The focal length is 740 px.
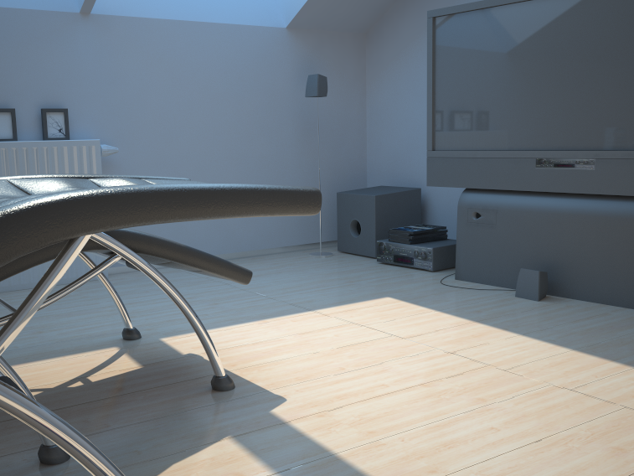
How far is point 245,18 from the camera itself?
4790 mm

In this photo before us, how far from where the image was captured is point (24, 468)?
5.88 feet

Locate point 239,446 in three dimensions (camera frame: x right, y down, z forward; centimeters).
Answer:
(-20, 54, 191)

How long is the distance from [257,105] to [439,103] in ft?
4.34

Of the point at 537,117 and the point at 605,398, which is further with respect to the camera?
the point at 537,117

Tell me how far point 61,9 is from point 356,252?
2310 millimetres

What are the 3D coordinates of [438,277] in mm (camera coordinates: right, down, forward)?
(668, 219, 4112)

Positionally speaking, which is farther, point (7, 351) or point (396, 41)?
point (396, 41)

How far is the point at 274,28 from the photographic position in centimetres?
489

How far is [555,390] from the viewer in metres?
2.30

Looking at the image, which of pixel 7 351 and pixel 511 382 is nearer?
pixel 511 382

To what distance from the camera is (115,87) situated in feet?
14.1

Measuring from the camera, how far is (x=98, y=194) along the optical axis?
111cm

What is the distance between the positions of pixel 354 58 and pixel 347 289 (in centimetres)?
213

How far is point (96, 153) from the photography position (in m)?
4.14

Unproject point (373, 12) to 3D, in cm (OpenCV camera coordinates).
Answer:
(38, -154, 510)

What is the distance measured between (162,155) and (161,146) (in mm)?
57

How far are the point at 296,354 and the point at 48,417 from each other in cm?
171

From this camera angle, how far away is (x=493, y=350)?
2.72 metres

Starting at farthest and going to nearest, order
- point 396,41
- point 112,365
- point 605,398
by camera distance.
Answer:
point 396,41 → point 112,365 → point 605,398

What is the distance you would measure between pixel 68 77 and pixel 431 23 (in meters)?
2.03

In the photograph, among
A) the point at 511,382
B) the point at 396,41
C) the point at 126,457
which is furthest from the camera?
the point at 396,41

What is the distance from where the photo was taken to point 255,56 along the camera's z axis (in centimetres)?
483
